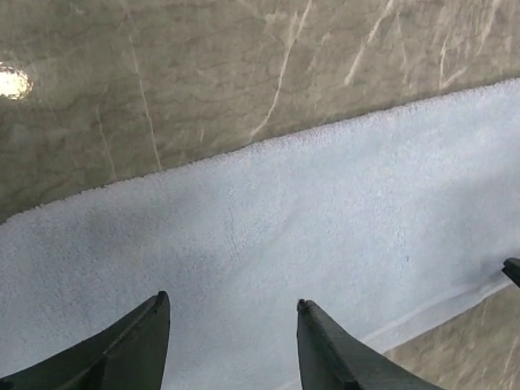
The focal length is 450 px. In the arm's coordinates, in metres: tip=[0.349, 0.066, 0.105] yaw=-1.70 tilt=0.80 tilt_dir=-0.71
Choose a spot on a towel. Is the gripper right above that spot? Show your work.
Towel: pixel (385, 218)
Where the gripper would land: (149, 251)
Error right in the image ≈ 0.159 m
Error up in the image ≈ 0.007 m
Image right, in the arm's axes = (cos(yaw), sin(yaw)) = (cos(-1.70), sin(-1.70)) = (-0.129, -0.992)
Image up, in the arm's axes = (-sin(yaw), cos(yaw)) = (0.992, -0.129)
Move = error right × image right + error up × image up = 0.159 × (-0.129, -0.992) + 0.007 × (0.992, -0.129) = (-0.014, -0.159) m
New position = tip + move = (0.349, 0.066) + (-0.014, -0.159) = (0.335, -0.093) m
Distance to move = √((-0.014)² + (-0.159)²) = 0.160 m
Lined up (within 0.02 m)? 0.160 ≥ 0.02, so no
